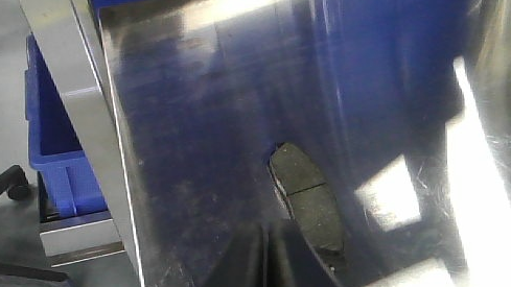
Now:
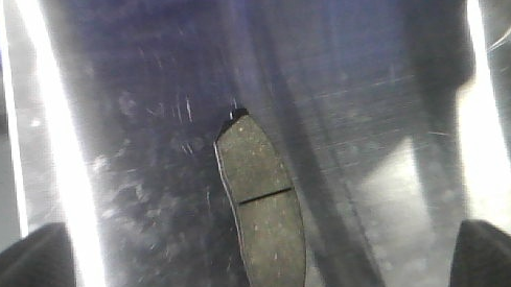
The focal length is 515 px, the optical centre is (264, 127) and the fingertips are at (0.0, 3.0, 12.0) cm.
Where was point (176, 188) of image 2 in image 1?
[241, 194]
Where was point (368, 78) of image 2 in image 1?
[374, 120]
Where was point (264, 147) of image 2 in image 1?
[303, 159]
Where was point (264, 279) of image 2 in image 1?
[313, 238]
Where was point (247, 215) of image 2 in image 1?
[295, 201]
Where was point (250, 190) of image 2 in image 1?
[296, 185]
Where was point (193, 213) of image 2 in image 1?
[255, 208]
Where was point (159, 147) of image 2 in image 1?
[226, 171]
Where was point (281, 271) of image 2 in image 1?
[324, 233]
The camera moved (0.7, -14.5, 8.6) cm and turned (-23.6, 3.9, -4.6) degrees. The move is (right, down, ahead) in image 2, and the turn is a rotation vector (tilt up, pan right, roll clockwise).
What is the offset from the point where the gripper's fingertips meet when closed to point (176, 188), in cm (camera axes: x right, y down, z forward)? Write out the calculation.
In image 1: (241, 194)
Lens distortion: small
Without the rotation = (241, 194) rotated by (23.6, -3.9, 4.6) degrees = (207, -26)
Parallax in y = -26 - 188 = -214 px
Pixels from centre = -26 - 127 = -153 px
Depth = (focal length * move down - pixels from centre * move ahead) / parallax = (515 * (-14.5) - (-153) * 8.6) / (-214) = (-7467.5 - (-1315.8)) / (-214) = -6151.7 / (-214) = 28.7 cm
Right of the camera = (x - centre x) * depth / focal length = (176 - 264) * 28.7 / 515 = -4.9 cm
Down from the camera = (y - centre y) * depth / focal length = (188 - 127) * 28.7 / 515 = 3.4 cm
Offset = (right, down, depth) - fingertips = (-4.9, 3.4, 28.7) - (0.0, 3.0, 12.0) = (-4.9, 0.4, 16.7) cm
Between the fingers? no
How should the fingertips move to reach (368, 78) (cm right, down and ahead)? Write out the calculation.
In image 1: (374, 120)
Lens distortion: small
Without the rotation = (374, 120) rotated by (23.6, -3.9, 4.6) degrees = (355, -96)
Parallax in y = -96 - 78 = -174 px
Pixels from centre = -96 - 127 = -223 px
Depth = (focal length * move down - pixels from centre * move ahead) / parallax = (515 * (-14.5) - (-223) * 8.6) / (-174) = (-7467.5 - (-1917.8)) / (-174) = -5549.7 / (-174) = 31.9 cm
Right of the camera = (x - centre x) * depth / focal length = (368 - 264) * 31.9 / 515 = 6.4 cm
Down from the camera = (y - centre y) * depth / focal length = (78 - 127) * 31.9 / 515 = -3.0 cm
Offset = (right, down, depth) - fingertips = (6.4, -3.0, 31.9) - (0.0, 3.0, 12.0) = (6.4, -6.0, 19.9) cm
Between the fingers? no
